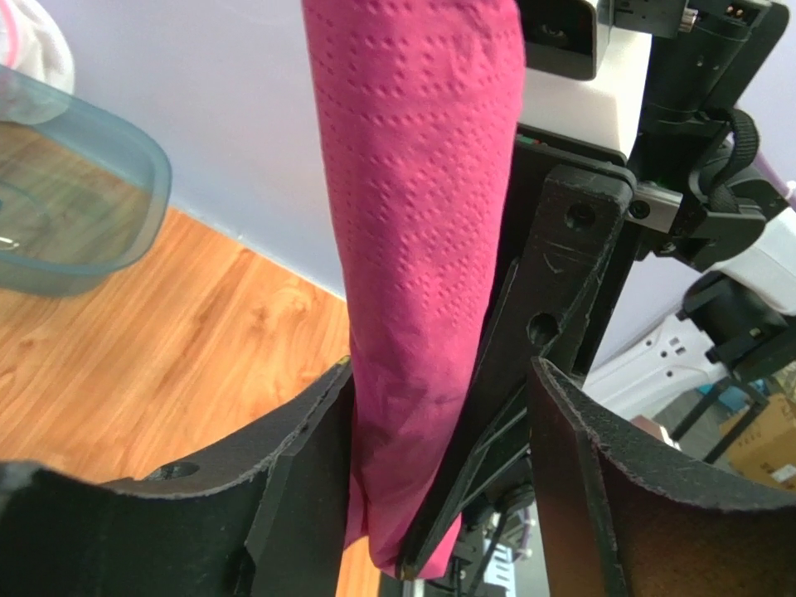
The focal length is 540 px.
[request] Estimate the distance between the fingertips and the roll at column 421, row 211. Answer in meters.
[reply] 0.069 meters
